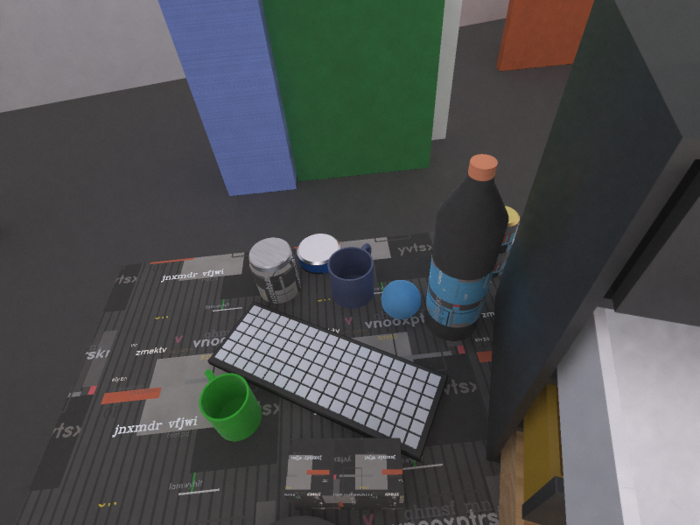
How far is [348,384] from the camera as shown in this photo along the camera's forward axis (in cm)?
58.7

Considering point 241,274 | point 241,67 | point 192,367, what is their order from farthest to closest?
1. point 241,67
2. point 241,274
3. point 192,367

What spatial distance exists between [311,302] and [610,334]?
0.47m

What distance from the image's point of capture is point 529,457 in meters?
0.39

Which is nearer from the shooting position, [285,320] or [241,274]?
[285,320]

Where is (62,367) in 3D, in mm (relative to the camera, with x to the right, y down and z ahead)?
(-1003, 365, 1376)

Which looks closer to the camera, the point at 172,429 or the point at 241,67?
the point at 172,429

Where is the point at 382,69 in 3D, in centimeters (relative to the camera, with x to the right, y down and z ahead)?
(13.7, -80.6, 164.7)

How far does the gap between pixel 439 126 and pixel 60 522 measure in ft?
7.01

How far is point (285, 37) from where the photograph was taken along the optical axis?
5.011 ft

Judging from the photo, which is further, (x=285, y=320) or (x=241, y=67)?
(x=241, y=67)

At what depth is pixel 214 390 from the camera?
555mm

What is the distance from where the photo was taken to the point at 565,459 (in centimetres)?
29.3

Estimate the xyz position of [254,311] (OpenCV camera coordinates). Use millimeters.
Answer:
(-168, 85, 691)

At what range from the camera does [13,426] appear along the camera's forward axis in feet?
4.07

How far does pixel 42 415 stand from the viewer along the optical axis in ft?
4.14

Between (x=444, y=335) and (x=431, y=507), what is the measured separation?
24.3cm

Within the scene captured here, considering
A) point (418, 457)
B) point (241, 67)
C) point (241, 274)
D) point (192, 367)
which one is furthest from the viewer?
point (241, 67)

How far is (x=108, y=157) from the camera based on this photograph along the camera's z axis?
2.31m

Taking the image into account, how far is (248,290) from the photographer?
2.444 feet

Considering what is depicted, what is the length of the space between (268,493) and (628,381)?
1.422ft

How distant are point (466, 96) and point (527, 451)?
99.80 inches

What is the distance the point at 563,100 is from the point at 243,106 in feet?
4.85
